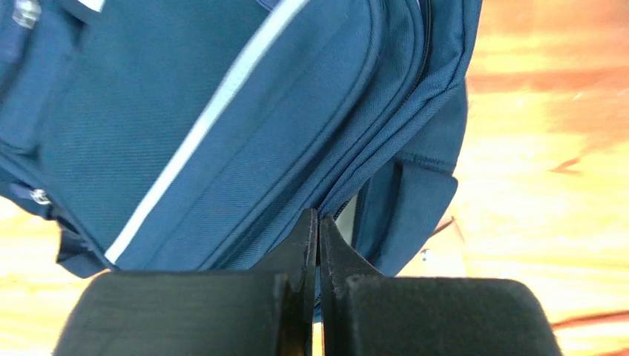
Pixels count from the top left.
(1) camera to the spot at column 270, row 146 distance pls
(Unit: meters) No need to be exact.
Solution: That's 0.20 m.
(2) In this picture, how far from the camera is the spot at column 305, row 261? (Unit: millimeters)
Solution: The camera is 89 mm from the spot at column 305, row 261.
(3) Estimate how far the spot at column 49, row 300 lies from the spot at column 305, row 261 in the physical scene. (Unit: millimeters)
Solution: Just about 388 mm.
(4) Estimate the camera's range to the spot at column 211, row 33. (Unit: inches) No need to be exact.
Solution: About 9 in from the camera.
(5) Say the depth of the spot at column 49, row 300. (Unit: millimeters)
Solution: Maybe 335 mm.
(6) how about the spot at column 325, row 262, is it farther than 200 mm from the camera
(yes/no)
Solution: no
